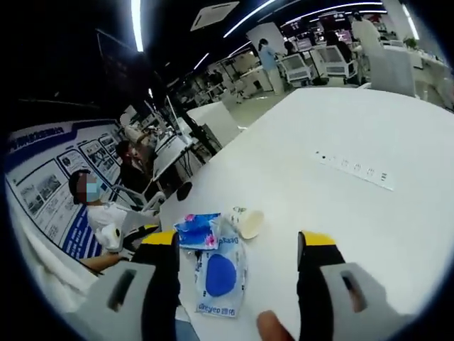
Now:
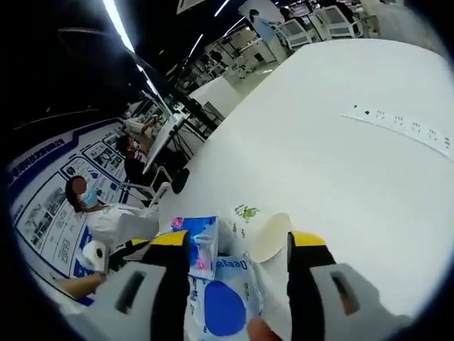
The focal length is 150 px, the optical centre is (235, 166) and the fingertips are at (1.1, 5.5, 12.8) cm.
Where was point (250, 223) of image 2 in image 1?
[242, 215]
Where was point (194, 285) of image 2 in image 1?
[199, 259]
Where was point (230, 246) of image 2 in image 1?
[228, 229]
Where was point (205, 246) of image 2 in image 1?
[214, 227]
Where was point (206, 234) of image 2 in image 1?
[215, 220]
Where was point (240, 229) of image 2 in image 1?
[236, 218]
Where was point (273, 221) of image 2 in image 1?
[254, 214]
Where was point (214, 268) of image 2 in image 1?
[218, 243]
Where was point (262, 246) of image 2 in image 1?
[249, 228]
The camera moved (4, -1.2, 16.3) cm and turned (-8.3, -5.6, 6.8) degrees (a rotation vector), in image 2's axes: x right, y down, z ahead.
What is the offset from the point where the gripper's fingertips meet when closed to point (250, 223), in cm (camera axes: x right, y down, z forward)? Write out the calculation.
Same point in image 1: (242, 215)
Lens distortion: small
With the camera's turn undone = (242, 215) rotated by (8.3, 5.6, -6.8) degrees = (261, 190)
Disparity in y = 190 - 223 = -33 px
Pixels from centre = 190 - 166 = 24 px
Depth = (focal length · move down - pixels from centre · move ahead) / disparity = (150 · (-1.2) - 24 · 16.3) / (-33) = (-180 - 391.2) / (-33) = -571.2 / (-33) = 17.3 cm
Right of the camera ≈ 1.9 cm
Down from the camera ≈ 7.0 cm
Offset = (right, down, depth) - fingertips = (1.9, 7.0, 17.3) - (1.1, 5.5, 12.8) = (0.8, 1.5, 4.5) cm
If I closed now, would that point be between the fingertips? no
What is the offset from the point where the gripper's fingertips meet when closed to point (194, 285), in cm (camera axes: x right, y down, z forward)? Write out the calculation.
Same point in image 1: (199, 259)
Lens distortion: too large to triangulate
Depth by eye ≈ 19.0 cm
Right of the camera ≈ -7.2 cm
Down from the camera ≈ 20.7 cm
Offset = (right, down, depth) - fingertips = (-7.2, 20.7, 19.0) - (1.1, 5.5, 12.8) = (-8.3, 15.2, 6.2) cm
If I closed now, would that point be between the fingertips? no
